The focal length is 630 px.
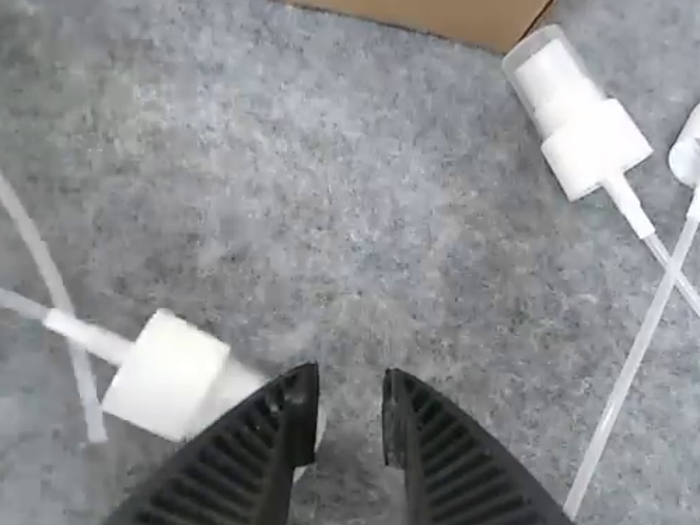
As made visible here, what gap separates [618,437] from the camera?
6.04 inches

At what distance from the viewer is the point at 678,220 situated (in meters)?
0.168

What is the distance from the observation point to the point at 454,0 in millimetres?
150

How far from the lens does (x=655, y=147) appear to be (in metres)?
0.172

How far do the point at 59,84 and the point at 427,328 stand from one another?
4.04 inches

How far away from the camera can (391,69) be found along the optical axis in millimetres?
165

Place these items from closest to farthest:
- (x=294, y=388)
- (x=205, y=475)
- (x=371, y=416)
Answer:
(x=205, y=475) < (x=294, y=388) < (x=371, y=416)

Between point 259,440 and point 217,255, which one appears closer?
point 259,440

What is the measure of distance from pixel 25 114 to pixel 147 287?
0.048 meters

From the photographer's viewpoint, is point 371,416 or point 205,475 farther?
point 371,416

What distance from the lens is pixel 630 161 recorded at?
6.12 inches

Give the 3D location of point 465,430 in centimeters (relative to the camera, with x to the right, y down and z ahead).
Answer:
(2.0, 3.0, 11.0)

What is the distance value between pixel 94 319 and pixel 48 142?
0.042 metres

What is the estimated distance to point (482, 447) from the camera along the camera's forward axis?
0.345 feet

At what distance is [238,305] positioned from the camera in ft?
0.482

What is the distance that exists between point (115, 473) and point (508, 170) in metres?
0.118

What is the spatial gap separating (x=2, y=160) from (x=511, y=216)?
0.120m

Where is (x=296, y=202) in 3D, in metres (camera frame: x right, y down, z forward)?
(-0.013, -0.015, 0.154)

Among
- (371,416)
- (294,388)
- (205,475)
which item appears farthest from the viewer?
(371,416)

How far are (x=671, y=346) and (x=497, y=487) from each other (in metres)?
0.090

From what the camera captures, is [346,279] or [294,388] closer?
[294,388]

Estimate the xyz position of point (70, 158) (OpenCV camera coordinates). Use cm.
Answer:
(-6.3, -2.3, 14.9)

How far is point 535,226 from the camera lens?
6.37 inches
